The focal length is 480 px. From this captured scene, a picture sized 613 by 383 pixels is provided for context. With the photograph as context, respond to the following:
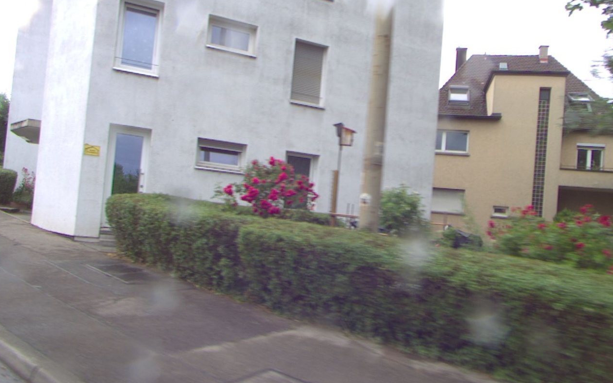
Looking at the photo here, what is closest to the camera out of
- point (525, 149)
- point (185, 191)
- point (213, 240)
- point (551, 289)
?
point (551, 289)

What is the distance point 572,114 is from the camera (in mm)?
5792

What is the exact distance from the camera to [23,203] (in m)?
17.4

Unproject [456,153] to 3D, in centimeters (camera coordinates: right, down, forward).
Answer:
(788, -192, 2484)

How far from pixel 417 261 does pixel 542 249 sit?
1782mm

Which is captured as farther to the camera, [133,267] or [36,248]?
[36,248]

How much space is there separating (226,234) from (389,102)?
2.71 m

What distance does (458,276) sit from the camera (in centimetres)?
426

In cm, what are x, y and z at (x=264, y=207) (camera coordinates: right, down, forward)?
(-63, 24, 734)

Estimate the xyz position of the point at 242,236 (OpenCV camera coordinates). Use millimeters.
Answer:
(-778, 533, 5900)

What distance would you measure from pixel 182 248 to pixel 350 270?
3060 millimetres

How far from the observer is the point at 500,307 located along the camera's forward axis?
13.1 ft

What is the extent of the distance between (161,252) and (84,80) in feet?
16.0

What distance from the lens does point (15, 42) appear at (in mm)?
22318

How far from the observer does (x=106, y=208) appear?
10.6 meters

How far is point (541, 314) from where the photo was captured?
3890 millimetres

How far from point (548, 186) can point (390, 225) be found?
2035 cm

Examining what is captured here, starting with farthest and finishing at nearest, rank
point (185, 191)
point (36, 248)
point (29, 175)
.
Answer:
1. point (29, 175)
2. point (185, 191)
3. point (36, 248)

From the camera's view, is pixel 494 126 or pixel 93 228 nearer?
pixel 93 228

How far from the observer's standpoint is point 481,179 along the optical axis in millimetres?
24247

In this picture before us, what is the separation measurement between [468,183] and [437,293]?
21.3 metres

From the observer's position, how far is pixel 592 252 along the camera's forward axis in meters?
5.37
